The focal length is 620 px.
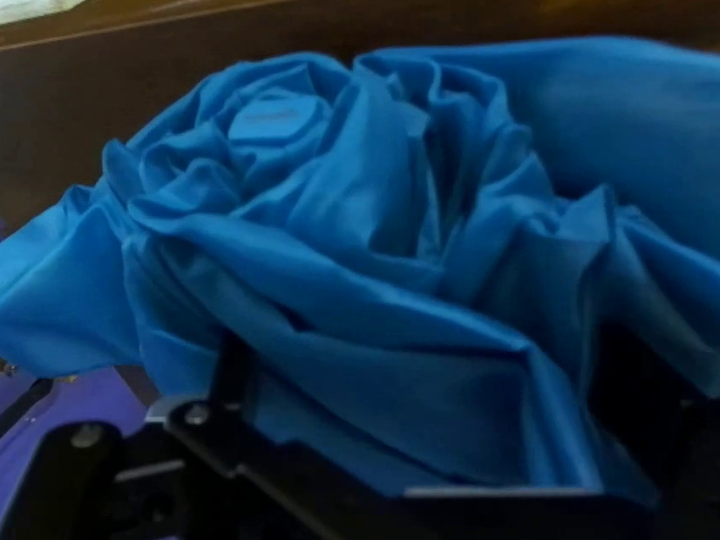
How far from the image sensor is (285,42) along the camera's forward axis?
0.563 feet

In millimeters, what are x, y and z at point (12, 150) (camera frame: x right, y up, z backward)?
(-155, 54, -267)

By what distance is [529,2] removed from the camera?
140mm

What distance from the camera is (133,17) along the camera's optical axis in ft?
0.626

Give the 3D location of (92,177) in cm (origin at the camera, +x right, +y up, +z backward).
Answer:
(-11.2, 3.9, -25.4)

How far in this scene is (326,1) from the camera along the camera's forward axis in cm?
15.9

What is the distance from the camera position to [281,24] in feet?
0.552

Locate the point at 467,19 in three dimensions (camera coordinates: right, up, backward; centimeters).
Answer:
(2.5, 5.8, -14.8)

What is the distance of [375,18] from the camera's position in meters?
0.156

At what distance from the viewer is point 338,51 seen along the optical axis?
0.546 ft

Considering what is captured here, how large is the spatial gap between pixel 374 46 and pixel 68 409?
0.667m

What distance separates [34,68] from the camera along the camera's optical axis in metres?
0.223

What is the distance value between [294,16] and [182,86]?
0.052m

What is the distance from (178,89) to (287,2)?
0.181 ft

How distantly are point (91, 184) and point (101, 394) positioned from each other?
1.682 feet

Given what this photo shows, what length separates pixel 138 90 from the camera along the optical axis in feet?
0.682
